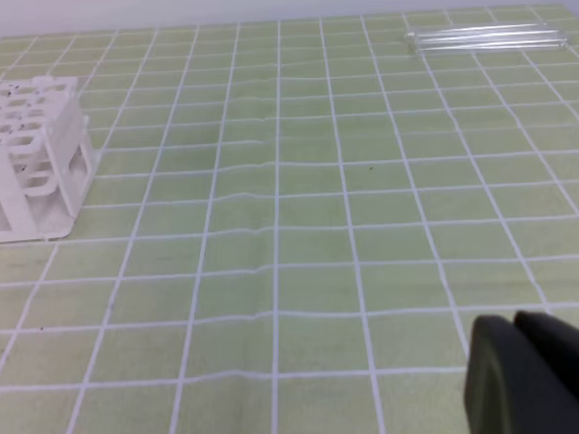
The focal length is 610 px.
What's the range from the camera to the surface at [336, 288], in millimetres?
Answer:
It's about 345 millimetres away.
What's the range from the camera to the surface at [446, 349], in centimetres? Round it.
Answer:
It's about 31 centimetres away.
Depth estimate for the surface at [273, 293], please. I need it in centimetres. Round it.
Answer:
Somewhere near 34 centimetres.
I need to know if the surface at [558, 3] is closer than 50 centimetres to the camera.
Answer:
no
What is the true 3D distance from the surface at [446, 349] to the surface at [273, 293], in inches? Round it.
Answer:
I'd say 4 inches.
